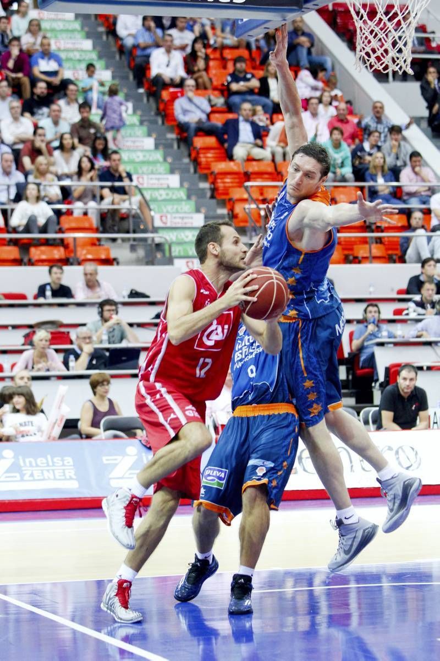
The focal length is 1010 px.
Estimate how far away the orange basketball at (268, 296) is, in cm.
500.4
